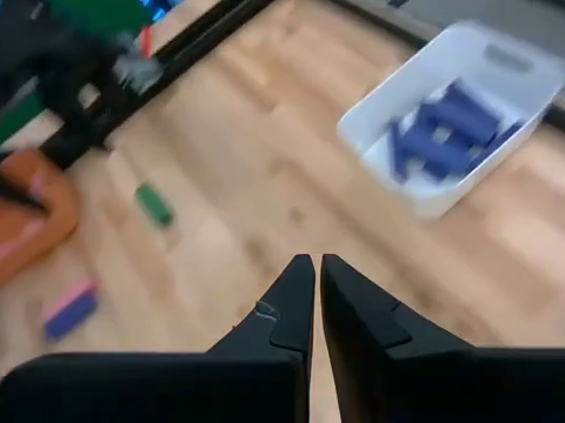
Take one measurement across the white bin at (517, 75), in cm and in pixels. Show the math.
True size ~ 20.7 cm
Edges: (378, 178), (527, 44)
Size in the image = sqrt((527 - 378)**2 + (178 - 44)**2) = 200 px
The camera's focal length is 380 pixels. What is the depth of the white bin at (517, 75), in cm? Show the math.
Distance from the camera = focal length * true size / size in the image = 380 * 20.7 / 200 = 39.3 cm
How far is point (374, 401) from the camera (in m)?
0.064
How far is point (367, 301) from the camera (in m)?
0.076
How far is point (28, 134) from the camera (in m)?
0.729
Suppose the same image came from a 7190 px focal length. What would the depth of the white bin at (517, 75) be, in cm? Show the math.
Distance from the camera = focal length * true size / size in the image = 7190 * 20.7 / 200 = 744.2 cm
